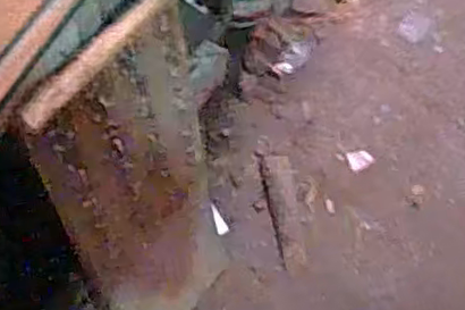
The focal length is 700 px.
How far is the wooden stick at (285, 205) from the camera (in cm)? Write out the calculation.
Edges: (271, 153), (296, 270)
True size ~ 28.0 cm
Size in pixels = sqrt((296 - 271)**2 + (270 - 153)**2) = 120 px
Distance from the camera = focal length * true size / size in pixels = 700 * 28.0 / 120 = 163.3 cm
